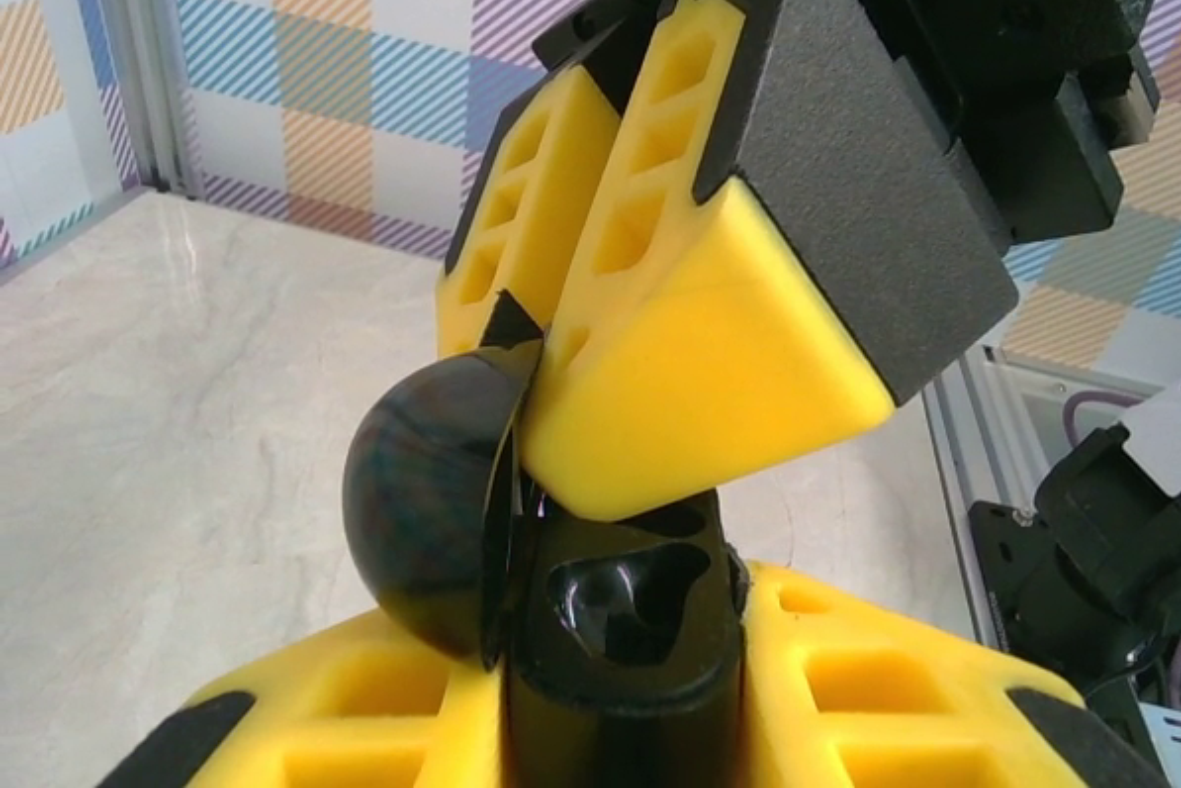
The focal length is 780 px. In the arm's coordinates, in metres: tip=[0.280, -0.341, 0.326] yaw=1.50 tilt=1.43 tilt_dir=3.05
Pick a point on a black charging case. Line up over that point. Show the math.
Black charging case: pixel (616, 610)
Going straight down, the gripper lands at: (628, 609)
Error right in the image ≈ -0.003 m
Error up in the image ≈ -0.012 m
Image right, in the arm's axes = (cos(yaw), sin(yaw)) = (cos(1.50), sin(1.50)) = (0.071, 0.997)
Image up, in the arm's axes = (-sin(yaw), cos(yaw)) = (-0.997, 0.071)
Move = error right × image right + error up × image up = -0.003 × (0.071, 0.997) + (-0.012) × (-0.997, 0.071) = (0.012, -0.004) m
Target = tip + move = (0.280, -0.341) + (0.012, -0.004) = (0.292, -0.345) m
Length of the move = √(0.012² + (-0.004)²) = 0.013 m
Lined up to begin with (within 0.02 m)? 0.013 < 0.02, so yes
